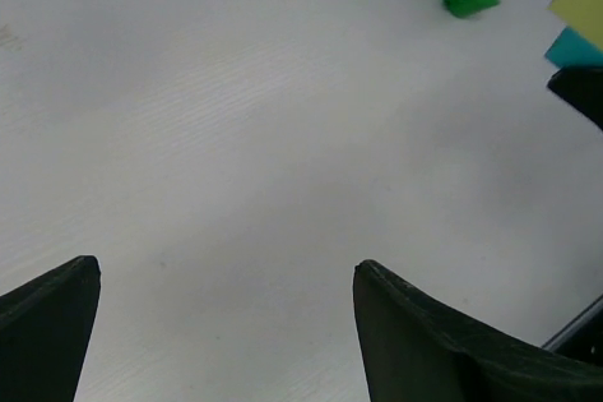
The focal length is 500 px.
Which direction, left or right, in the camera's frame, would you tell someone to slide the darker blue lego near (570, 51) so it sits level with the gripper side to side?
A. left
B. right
A. left
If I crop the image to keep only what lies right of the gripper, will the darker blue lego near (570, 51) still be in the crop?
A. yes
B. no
A. yes
